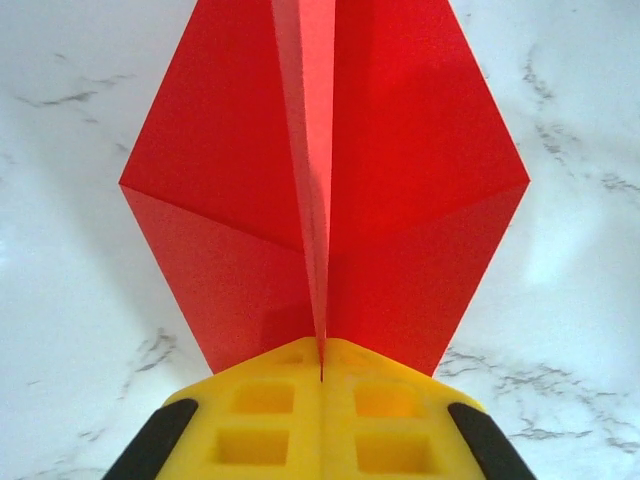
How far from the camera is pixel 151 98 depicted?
0.344 ft

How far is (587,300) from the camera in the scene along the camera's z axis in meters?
0.148

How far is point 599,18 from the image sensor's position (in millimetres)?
140

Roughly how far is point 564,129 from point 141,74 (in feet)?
0.461

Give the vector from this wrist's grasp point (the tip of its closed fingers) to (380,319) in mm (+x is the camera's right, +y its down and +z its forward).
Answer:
(15, -9, 4)

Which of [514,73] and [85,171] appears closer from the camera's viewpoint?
[85,171]

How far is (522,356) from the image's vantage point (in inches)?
5.59

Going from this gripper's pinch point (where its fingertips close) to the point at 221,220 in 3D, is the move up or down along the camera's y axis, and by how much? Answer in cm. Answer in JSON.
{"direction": "up", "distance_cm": 3.4}

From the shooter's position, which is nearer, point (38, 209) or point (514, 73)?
point (38, 209)

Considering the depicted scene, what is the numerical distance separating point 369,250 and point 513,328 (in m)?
0.082

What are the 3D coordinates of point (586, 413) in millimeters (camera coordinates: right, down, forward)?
(105, 69, 151)

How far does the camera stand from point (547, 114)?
0.137 meters

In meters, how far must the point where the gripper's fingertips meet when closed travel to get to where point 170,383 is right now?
0.048

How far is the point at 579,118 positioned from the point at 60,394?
189 mm

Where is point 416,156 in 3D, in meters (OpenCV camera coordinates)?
(0.022, -0.019, 0.089)

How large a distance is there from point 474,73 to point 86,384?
0.128 m

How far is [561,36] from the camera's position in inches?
5.37

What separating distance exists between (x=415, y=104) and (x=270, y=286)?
5.3 centimetres

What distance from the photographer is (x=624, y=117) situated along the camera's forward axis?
0.479 ft

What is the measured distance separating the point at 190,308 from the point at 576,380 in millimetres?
145

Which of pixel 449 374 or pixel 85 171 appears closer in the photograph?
pixel 85 171

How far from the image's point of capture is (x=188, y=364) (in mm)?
112

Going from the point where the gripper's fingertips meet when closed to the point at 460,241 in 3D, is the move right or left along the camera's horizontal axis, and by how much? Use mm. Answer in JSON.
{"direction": "right", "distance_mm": 33}

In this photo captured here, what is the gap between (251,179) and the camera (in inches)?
3.37

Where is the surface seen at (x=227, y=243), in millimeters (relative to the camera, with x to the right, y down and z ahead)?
(-20, 1, 88)
